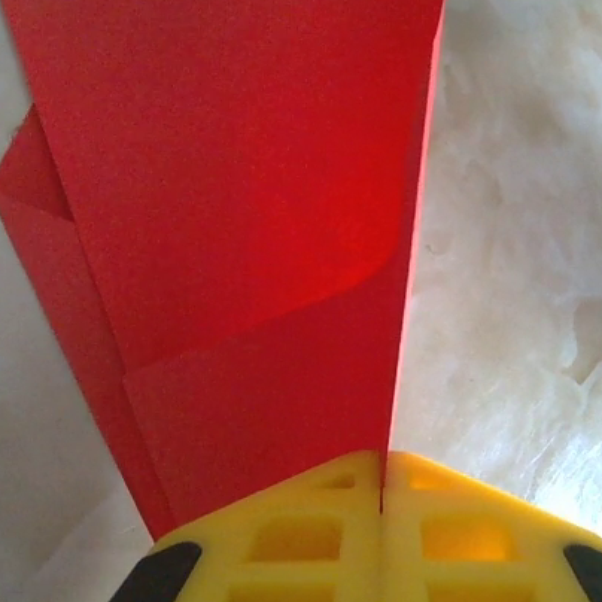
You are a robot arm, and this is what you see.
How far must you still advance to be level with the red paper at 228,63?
~2.5 inches
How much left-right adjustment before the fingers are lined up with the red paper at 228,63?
Left by 1.3 inches
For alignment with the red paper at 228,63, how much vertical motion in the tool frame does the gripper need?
Up by 2.2 inches
